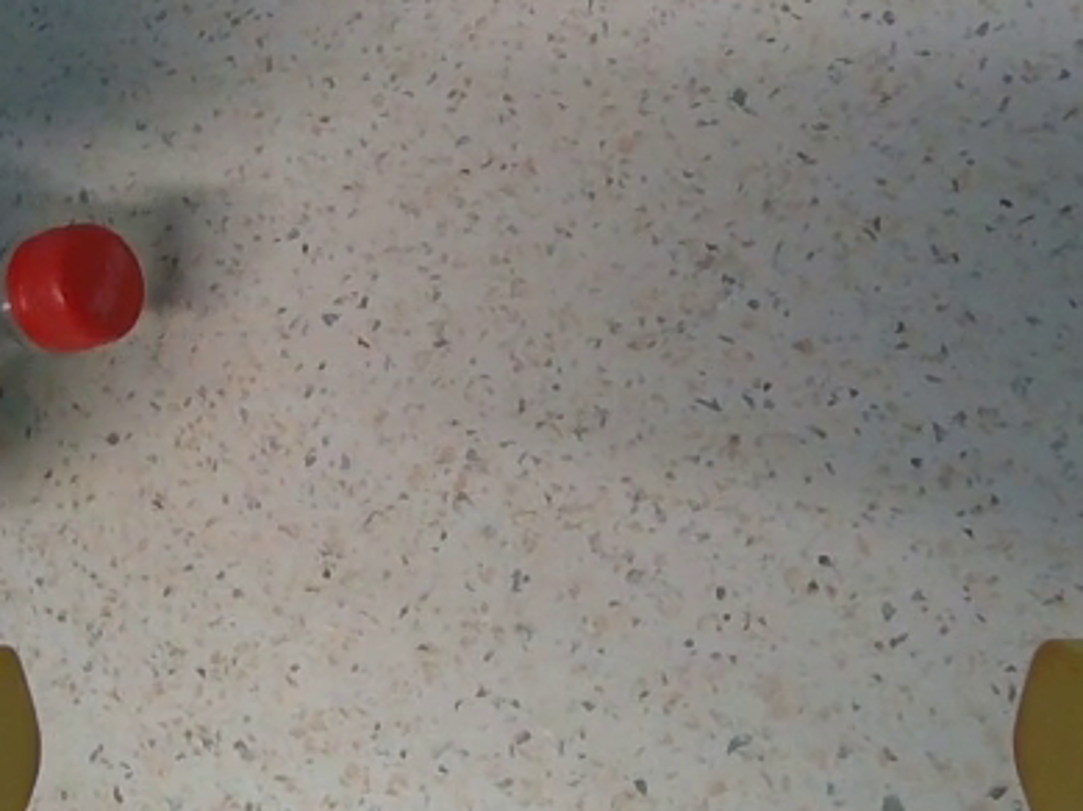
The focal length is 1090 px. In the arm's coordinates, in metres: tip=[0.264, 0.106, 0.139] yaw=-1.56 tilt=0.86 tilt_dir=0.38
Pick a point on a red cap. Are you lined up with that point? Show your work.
Red cap: at (73, 284)
Where the gripper would land if lowered vertically: (784, 678)
Offset right in the image ≈ -0.148 m
Offset up in the image ≈ 0.087 m
Image right, in the arm's axes = (cos(yaw), sin(yaw)) = (cos(-1.56), sin(-1.56)) = (0.011, -1.000)
Image up, in the arm's axes = (-sin(yaw), cos(yaw)) = (1.000, 0.011)
Move = offset right × image right + offset up × image up = -0.148 × (0.011, -1.000) + 0.087 × (1.000, 0.011) = (0.085, 0.149) m
New position = tip + move = (0.264, 0.106) + (0.085, 0.149) = (0.349, 0.255) m
Length of the move = √(0.085² + 0.149²) = 0.172 m
Lined up (within 0.02 m)? 0.172 ≥ 0.02, so no
